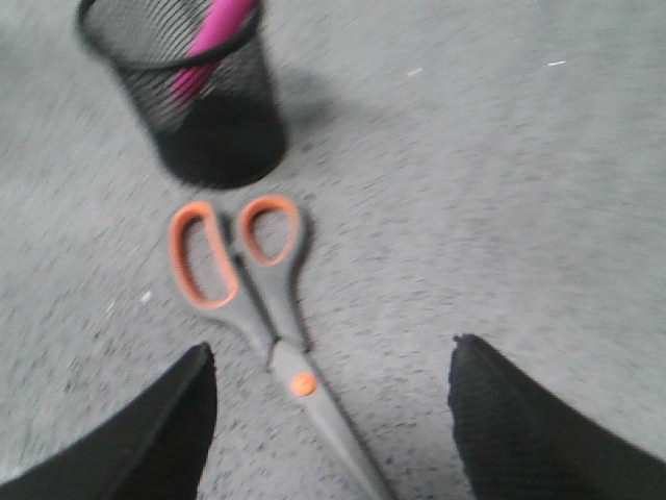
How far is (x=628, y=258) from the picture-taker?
0.866ft

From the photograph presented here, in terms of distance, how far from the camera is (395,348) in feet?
0.801

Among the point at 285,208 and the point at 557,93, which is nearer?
the point at 285,208

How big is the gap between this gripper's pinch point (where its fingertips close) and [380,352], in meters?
0.130

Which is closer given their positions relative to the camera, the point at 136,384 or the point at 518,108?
the point at 136,384

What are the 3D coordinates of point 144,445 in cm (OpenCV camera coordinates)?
(-2.8, 3.0, 7.5)

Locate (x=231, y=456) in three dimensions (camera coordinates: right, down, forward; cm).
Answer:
(-4.6, 9.4, 22.2)

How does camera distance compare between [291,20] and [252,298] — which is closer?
[252,298]

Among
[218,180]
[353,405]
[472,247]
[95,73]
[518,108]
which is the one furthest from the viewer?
[95,73]

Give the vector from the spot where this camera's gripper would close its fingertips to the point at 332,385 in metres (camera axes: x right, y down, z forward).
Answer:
(-0.003, 0.036, 0.119)

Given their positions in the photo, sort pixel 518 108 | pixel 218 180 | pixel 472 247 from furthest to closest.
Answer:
pixel 518 108 > pixel 218 180 > pixel 472 247

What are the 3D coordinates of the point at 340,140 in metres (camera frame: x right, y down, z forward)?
(0.002, -0.061, 0.315)

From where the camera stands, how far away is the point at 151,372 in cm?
24.3

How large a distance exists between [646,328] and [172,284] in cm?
23.3

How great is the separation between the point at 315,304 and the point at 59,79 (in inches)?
9.78

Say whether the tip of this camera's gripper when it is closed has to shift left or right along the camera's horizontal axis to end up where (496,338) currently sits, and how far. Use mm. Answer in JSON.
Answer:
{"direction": "right", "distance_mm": 76}

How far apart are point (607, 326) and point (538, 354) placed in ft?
0.123

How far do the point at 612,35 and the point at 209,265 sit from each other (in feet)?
1.029

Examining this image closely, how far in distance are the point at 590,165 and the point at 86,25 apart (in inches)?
10.79

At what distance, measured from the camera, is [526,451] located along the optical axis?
7.7 cm

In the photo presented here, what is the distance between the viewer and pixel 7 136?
0.325 metres

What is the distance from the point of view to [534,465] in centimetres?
7.4

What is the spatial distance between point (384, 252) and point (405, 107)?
0.109 metres

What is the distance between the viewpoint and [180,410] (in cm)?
8.8

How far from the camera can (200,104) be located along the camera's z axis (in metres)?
0.245

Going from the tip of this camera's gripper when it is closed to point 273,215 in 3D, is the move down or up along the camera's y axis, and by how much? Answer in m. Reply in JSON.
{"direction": "up", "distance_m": 0.045}

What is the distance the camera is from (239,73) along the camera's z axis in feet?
0.804
